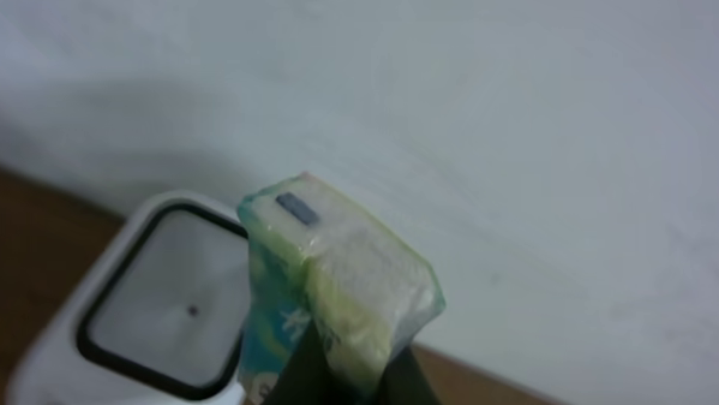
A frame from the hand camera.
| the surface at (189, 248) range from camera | 0.202 m |
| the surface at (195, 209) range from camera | 0.212 m |
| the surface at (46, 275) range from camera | 0.240 m |
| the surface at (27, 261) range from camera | 0.241 m |
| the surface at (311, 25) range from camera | 0.188 m |
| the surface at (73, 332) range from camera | 0.168 m |
